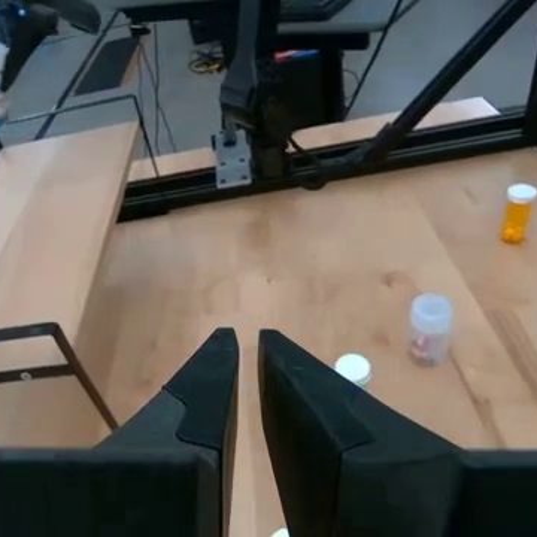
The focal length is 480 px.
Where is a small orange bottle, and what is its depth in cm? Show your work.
Pixel: (522, 193)
Opposite edges: (507, 242), (525, 184)
Size in pixels = sqrt((525 - 507)**2 + (242 - 184)**2) = 61 px
Physical size ~ 6.5 cm
Distance from the camera = focal length * physical size / size in pixels = 480 * 6.5 / 61 = 51.1 cm
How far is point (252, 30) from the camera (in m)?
0.59
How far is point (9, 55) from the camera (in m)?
0.44
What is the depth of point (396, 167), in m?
0.68
